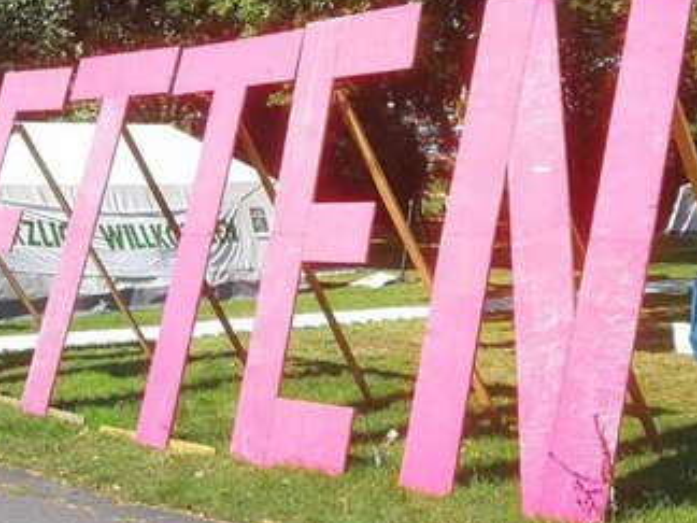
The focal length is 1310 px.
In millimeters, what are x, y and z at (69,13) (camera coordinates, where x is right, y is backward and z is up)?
(-5467, -25245, 4855)

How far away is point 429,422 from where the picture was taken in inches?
275

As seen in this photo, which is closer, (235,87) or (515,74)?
(515,74)

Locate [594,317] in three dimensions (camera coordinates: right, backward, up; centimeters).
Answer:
(119, -648, -27)

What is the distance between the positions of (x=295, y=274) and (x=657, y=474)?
234 cm

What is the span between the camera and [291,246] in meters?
7.86

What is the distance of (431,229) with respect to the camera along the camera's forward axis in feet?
124

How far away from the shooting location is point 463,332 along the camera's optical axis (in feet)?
22.8

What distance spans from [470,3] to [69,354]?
11.2 m

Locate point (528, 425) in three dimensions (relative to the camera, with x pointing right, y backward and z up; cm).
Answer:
(88, -656, -81)

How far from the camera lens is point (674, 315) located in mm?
17203

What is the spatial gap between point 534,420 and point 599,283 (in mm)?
747

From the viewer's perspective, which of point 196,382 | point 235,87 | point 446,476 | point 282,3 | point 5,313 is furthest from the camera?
point 5,313

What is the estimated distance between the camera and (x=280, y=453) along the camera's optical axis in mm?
7622

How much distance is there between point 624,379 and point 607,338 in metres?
0.21

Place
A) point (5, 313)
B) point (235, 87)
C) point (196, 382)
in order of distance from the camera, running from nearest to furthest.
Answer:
point (235, 87), point (196, 382), point (5, 313)

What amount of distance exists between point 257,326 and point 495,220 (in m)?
1.65

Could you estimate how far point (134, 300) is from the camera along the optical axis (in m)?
19.2

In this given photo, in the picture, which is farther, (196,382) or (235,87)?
(196,382)

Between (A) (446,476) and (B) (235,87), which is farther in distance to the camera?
(B) (235,87)

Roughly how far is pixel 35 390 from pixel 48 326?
0.49 meters

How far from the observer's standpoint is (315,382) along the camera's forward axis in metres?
11.2

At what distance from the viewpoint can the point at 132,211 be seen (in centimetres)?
1950
